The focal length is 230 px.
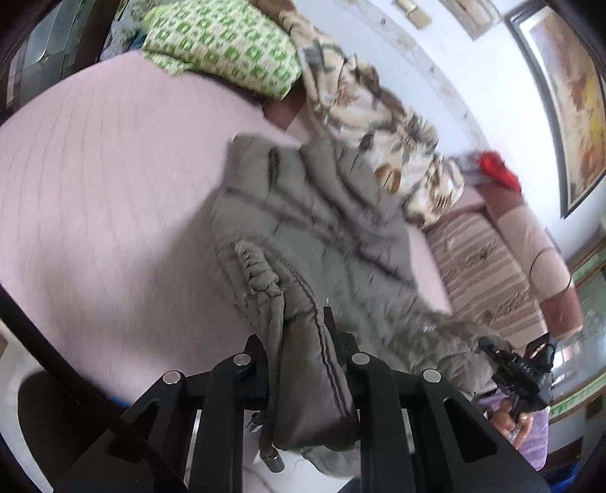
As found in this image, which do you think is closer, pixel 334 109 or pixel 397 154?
pixel 334 109

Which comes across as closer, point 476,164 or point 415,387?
point 415,387

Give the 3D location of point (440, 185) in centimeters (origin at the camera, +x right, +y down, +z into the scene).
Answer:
(61.6, -30.3, 87.3)

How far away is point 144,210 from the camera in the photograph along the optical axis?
24.7cm

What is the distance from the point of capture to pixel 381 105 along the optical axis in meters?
0.677

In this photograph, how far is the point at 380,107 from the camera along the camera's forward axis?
0.676m

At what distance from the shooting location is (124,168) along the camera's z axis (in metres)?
0.249

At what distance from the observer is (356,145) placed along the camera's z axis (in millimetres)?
687

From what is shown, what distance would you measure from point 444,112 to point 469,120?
171 millimetres

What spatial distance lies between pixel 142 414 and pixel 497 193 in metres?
1.291

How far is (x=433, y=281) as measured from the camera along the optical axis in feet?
2.567

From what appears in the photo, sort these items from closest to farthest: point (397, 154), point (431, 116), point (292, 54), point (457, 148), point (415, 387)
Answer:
point (415, 387), point (292, 54), point (397, 154), point (431, 116), point (457, 148)

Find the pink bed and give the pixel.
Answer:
(95, 190)

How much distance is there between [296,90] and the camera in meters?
0.568

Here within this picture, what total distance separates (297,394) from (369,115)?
2.691 feet

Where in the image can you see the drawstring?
(261, 273)

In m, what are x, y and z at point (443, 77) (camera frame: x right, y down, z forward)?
(0.640, -0.793, 0.677)

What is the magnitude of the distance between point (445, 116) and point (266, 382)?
49.40 inches

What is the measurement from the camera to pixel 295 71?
0.478 meters
